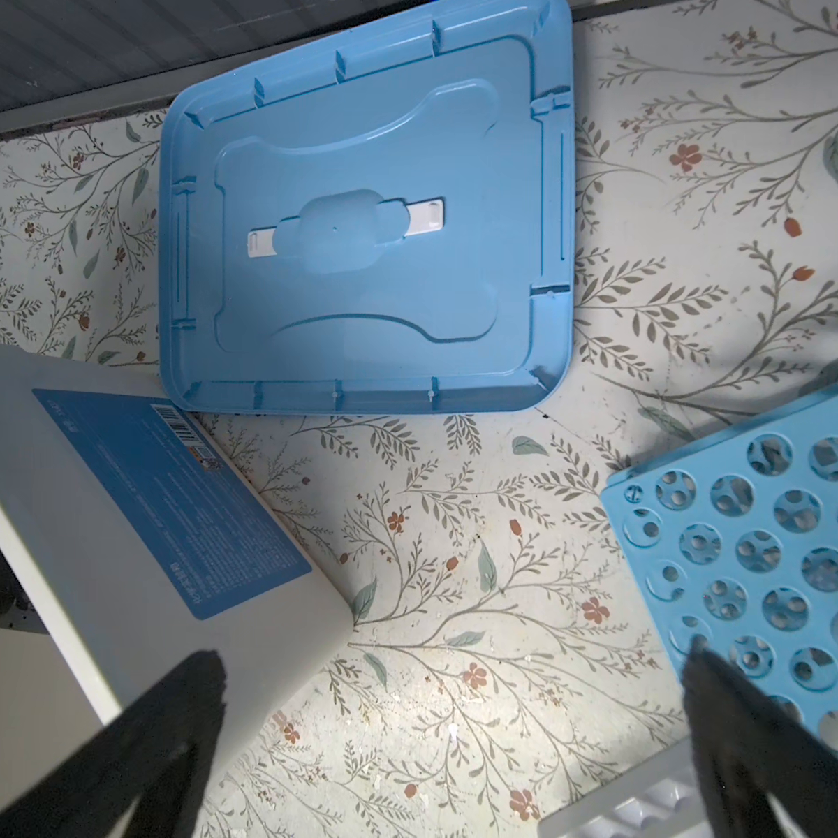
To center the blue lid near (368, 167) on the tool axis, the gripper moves 5.6cm left and 8.1cm up.
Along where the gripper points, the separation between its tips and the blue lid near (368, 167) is 30.6cm.
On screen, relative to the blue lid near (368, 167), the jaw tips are lower.
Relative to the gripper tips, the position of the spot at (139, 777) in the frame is lower.
